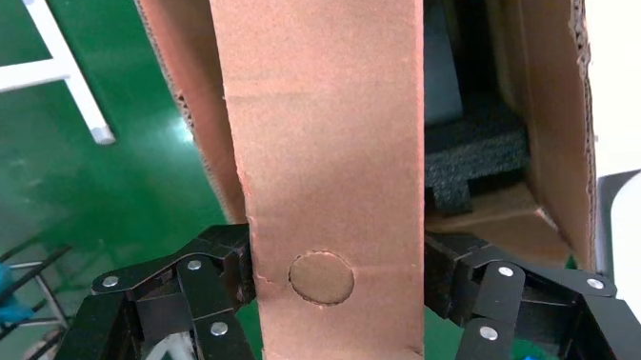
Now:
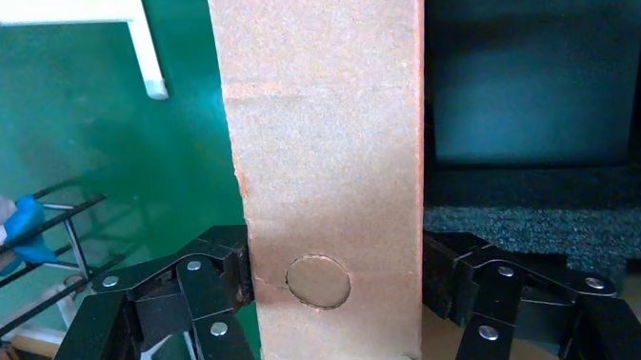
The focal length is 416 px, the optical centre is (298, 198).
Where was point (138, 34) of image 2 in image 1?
[76, 88]
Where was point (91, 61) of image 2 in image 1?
[34, 120]
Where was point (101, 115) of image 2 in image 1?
[52, 170]
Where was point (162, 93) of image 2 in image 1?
[109, 138]
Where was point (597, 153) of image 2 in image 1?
[440, 119]
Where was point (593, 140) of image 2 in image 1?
[435, 110]
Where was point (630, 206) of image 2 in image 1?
[453, 149]
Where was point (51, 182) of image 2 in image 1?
[12, 244]
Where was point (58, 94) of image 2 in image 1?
[6, 158]
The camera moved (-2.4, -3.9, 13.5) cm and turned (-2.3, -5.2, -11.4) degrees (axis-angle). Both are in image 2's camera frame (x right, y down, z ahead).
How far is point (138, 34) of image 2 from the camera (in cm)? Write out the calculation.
In image 1: (76, 88)
Lens distortion: small
Corrected for the turn = (76, 88) rotated by (2.3, 5.2, 11.4) degrees = (146, 38)
Parallax in x = 146 - 138 = 8 px, too small to triangulate
Depth by eye ~ 136.6 cm
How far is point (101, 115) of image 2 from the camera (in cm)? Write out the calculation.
In image 1: (52, 170)
Lens distortion: small
Corrected for the turn = (52, 170) rotated by (2.3, 5.2, 11.4) degrees = (110, 112)
Parallax in x = 110 - 101 = 9 px, too small to triangulate
Depth by eye ~ 159.5 cm
